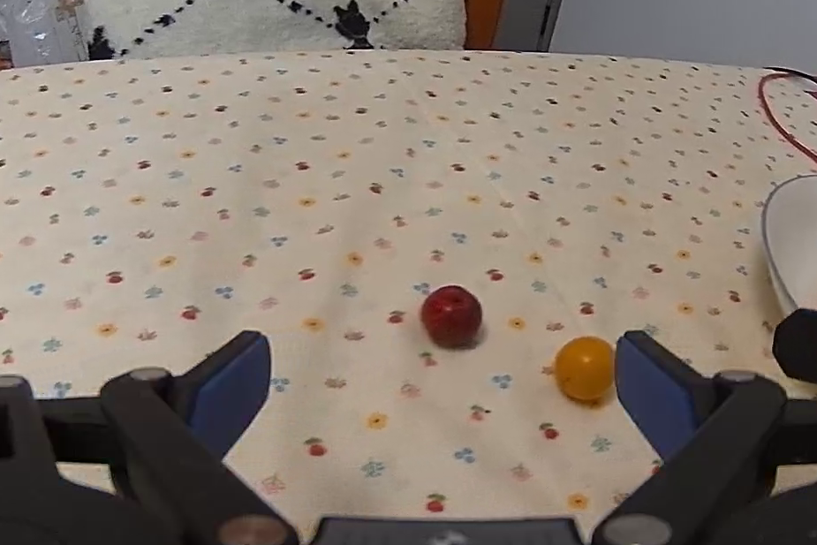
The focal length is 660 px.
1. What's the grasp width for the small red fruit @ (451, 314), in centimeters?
2.5
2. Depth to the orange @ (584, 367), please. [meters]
0.248
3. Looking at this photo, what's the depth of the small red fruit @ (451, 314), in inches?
10.4
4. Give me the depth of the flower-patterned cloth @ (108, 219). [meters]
0.294
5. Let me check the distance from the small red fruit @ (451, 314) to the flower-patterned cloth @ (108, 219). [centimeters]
17.6
